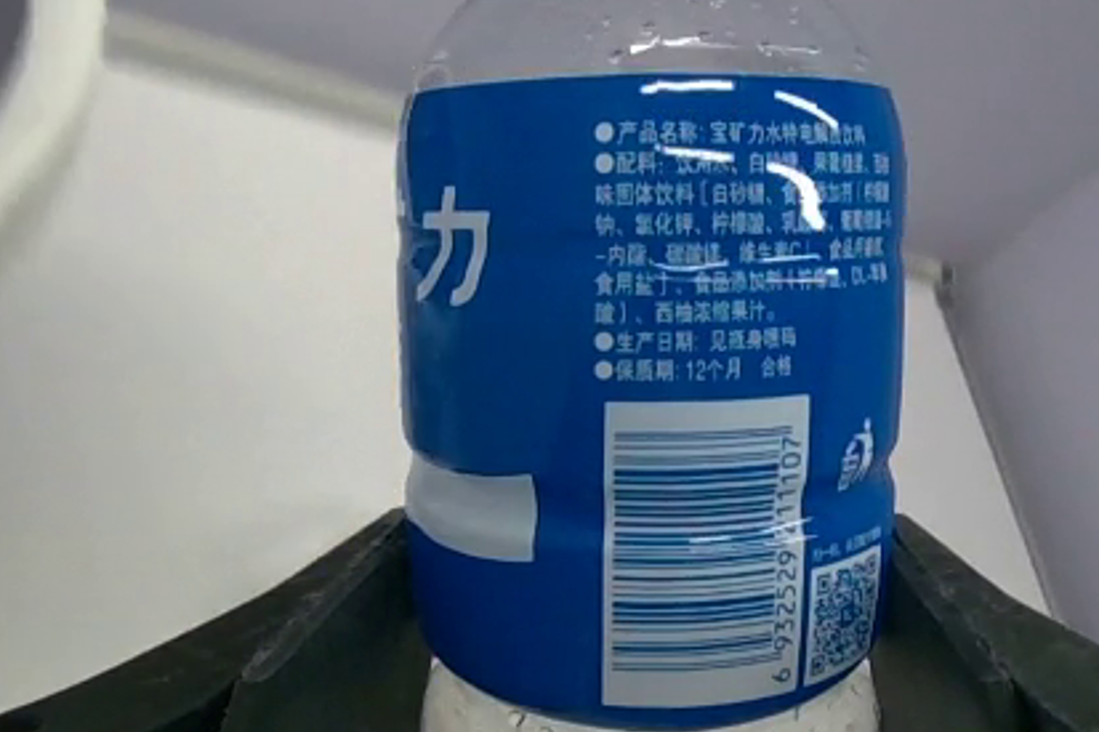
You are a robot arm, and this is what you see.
Question: Along the viewing direction, how far away is the blue label at (650,262)?
Answer: 3.9 inches.

Question: To pick up the blue label at (650,262), how wide is it across?
Answer: 2.2 inches.

Question: Let me know the depth of the blue-labelled bottle at (650,147).
Answer: 3.8 inches.

